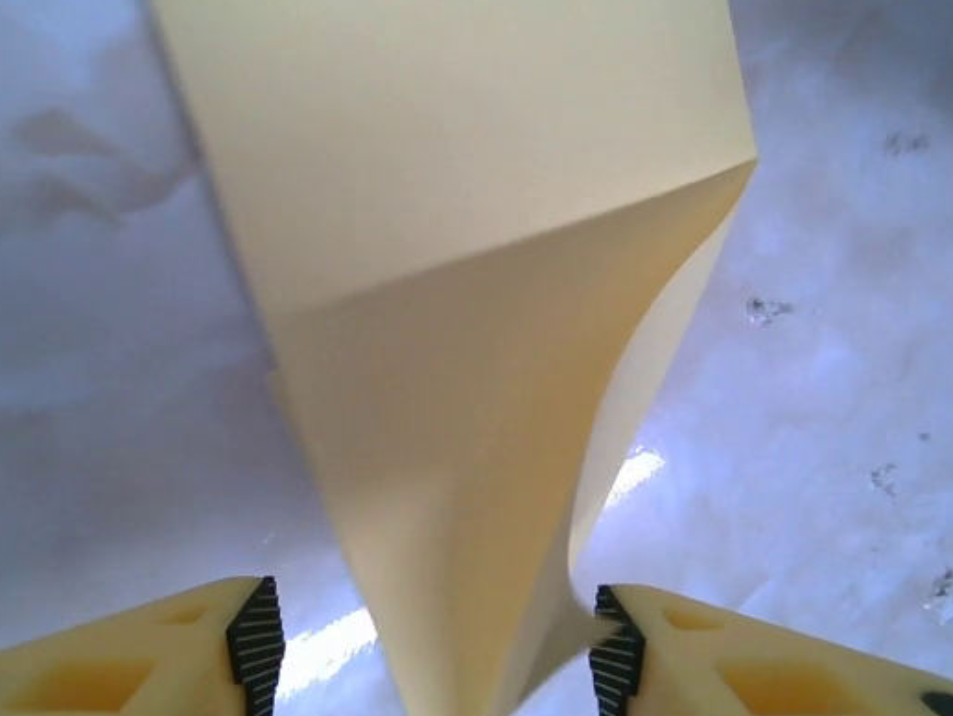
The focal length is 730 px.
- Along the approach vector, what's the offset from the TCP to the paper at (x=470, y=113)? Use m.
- 0.071 metres
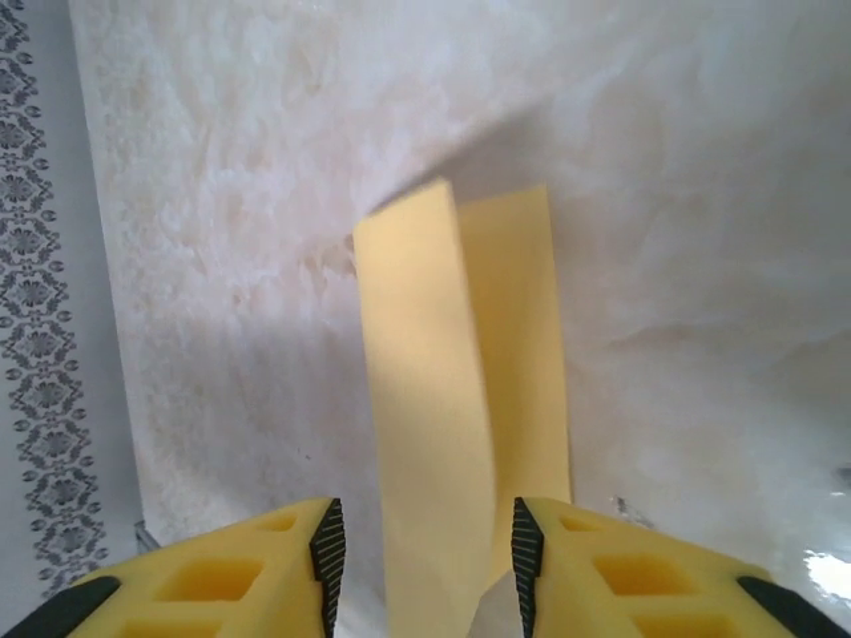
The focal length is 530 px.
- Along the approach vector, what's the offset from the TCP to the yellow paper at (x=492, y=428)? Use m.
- 0.066 metres
